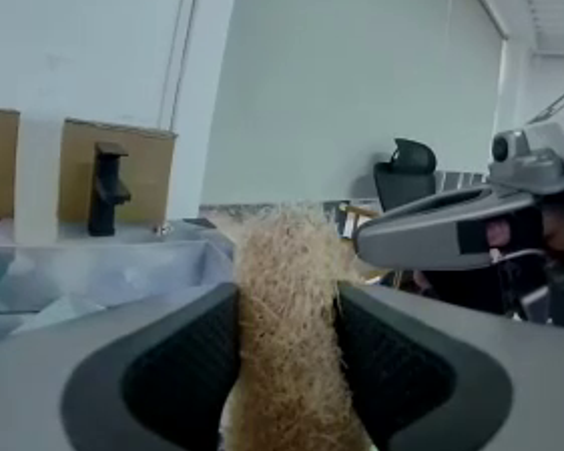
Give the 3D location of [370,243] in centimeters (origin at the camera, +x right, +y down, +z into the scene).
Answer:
(5.0, 1.1, 17.3)

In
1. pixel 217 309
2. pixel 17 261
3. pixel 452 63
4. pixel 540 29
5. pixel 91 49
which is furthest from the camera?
pixel 540 29

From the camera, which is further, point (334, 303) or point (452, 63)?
point (452, 63)

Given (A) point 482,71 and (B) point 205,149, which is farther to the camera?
(A) point 482,71

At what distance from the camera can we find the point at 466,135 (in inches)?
90.71

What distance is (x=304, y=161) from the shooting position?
121.7cm

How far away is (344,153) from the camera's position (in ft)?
4.459

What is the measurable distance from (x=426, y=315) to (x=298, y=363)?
4.7cm

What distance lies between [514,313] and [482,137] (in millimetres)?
3223

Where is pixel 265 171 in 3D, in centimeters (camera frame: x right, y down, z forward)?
(-6.0, -19.9, 111.2)

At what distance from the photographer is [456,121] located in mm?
2096

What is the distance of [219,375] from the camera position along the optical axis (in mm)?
107

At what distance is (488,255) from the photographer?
0.488 ft

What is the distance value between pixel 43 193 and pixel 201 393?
47.3 centimetres

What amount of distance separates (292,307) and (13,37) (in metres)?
0.687

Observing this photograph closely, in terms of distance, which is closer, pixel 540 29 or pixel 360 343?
pixel 360 343

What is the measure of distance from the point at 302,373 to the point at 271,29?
1.072 m

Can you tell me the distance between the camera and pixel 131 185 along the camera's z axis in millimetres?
619

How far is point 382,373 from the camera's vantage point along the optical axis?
96 millimetres

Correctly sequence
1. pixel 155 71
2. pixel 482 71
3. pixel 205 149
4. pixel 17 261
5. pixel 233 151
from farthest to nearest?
pixel 482 71 > pixel 233 151 > pixel 205 149 > pixel 155 71 > pixel 17 261

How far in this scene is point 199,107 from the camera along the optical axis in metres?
0.660

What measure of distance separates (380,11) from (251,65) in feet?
2.753

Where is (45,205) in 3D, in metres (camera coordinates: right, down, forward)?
(-0.375, -0.012, 0.415)
